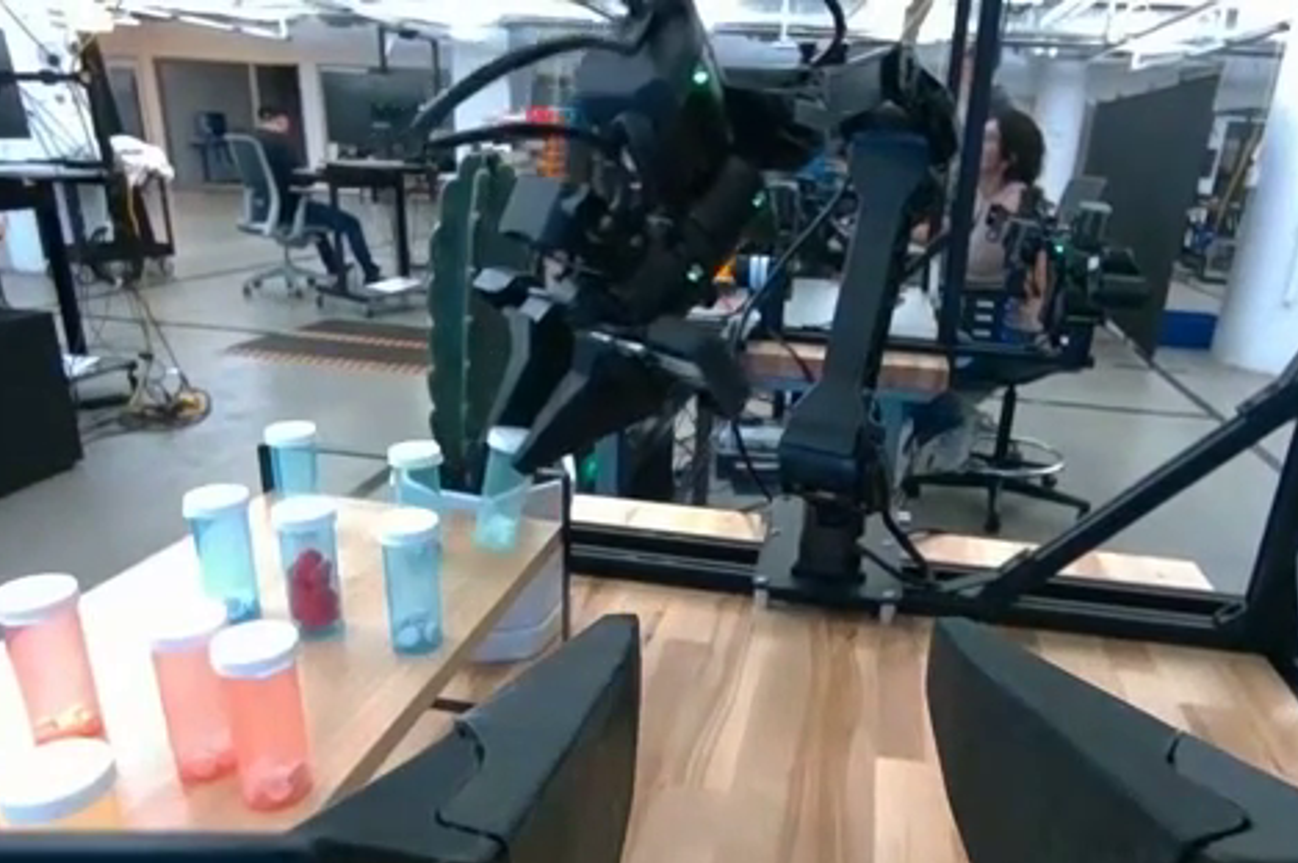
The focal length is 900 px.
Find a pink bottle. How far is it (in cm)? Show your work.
Pixel: (195, 706)
Endpoints: (187, 602), (197, 781)
Apparent size = √((197 - 187)² + (781 - 602)²) = 179 px
Physical size ≈ 6.5 cm
Distance = focal length · physical size / apparent size = 900 · 6.5 / 179 = 32.7 cm
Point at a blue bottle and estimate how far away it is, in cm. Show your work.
Pixel: (211, 502)
Endpoints: (215, 484), (225, 608)
Apparent size = √((225 - 215)² + (608 - 484)²) = 124 px
Physical size ≈ 5.8 cm
Distance = focal length · physical size / apparent size = 900 · 5.8 / 124 = 42.1 cm
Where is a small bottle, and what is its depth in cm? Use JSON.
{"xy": [34, 604], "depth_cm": 30.7}
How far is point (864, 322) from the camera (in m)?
0.673
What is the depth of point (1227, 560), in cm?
283.3
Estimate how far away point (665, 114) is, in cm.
41.5
